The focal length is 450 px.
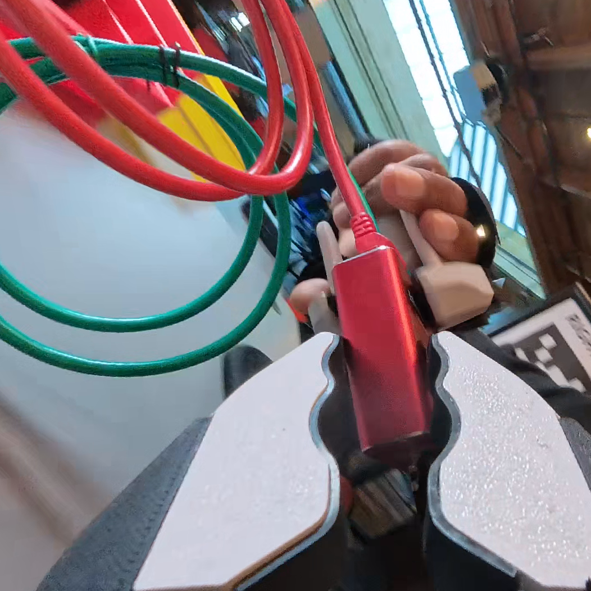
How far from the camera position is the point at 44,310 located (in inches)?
7.77

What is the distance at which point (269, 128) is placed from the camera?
0.157 meters

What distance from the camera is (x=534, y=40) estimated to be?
4.557 m

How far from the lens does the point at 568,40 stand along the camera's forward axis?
162.39 inches

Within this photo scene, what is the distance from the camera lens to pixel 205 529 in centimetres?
7.0

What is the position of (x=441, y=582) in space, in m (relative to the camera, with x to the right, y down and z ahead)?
(0.025, 0.049, 0.066)

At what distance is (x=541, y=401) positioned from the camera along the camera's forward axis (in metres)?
0.087

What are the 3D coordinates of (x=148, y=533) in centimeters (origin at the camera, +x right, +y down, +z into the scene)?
(-2.2, 3.8, 7.1)

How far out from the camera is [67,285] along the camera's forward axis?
272mm

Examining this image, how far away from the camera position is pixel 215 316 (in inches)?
16.94

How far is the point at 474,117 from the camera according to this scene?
4.812 m

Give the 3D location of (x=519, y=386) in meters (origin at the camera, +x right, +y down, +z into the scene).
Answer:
(0.051, 0.021, 0.093)

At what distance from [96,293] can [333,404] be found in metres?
0.225
